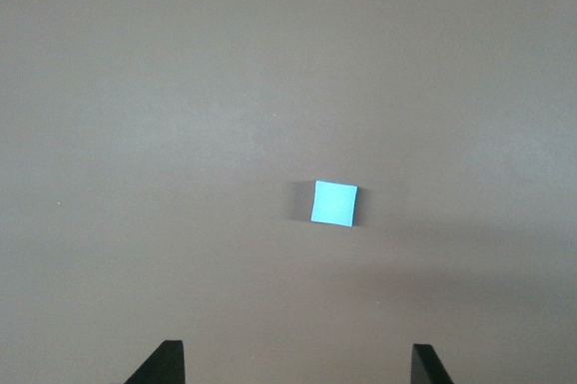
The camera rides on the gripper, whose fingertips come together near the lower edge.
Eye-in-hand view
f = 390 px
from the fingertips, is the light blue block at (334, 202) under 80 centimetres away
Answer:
yes
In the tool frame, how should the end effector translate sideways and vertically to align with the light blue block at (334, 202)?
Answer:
right by 2.8 centimetres and up by 5.1 centimetres
